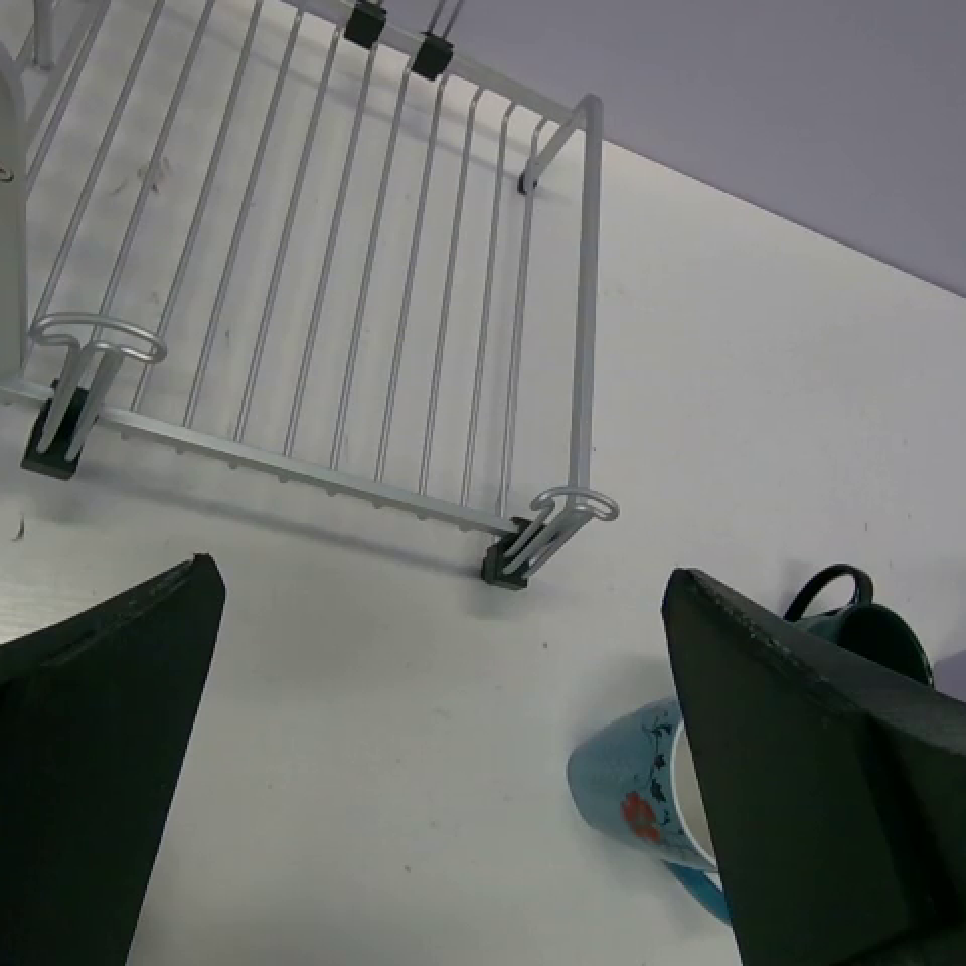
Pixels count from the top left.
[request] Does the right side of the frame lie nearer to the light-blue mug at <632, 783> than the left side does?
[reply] yes
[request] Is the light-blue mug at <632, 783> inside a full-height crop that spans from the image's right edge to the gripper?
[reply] yes
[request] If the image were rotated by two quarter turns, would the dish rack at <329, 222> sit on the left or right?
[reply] right
